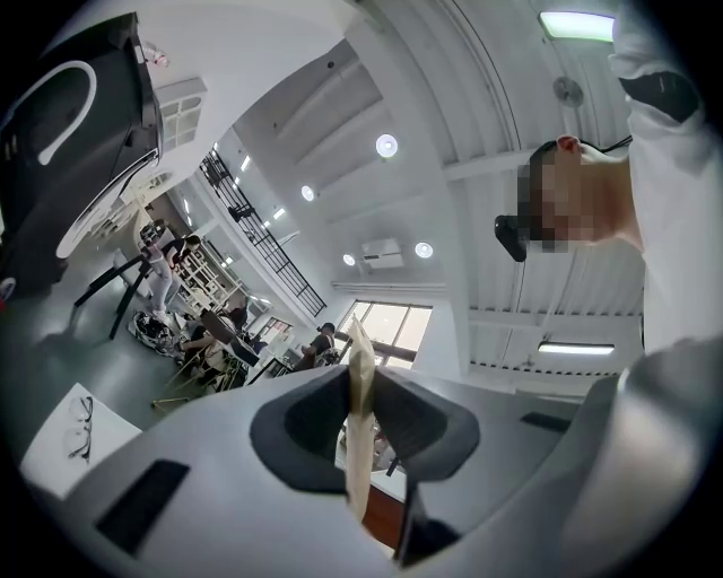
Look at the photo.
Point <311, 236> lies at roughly 664 cm from the camera.
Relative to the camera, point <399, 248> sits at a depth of 530 cm.
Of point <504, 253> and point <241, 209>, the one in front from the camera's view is point <504, 253>.
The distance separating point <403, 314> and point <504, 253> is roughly 434 cm.
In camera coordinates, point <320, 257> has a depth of 724 cm.
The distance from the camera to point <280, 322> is 720 cm.
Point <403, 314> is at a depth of 560 cm.
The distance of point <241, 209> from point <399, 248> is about 542 cm.
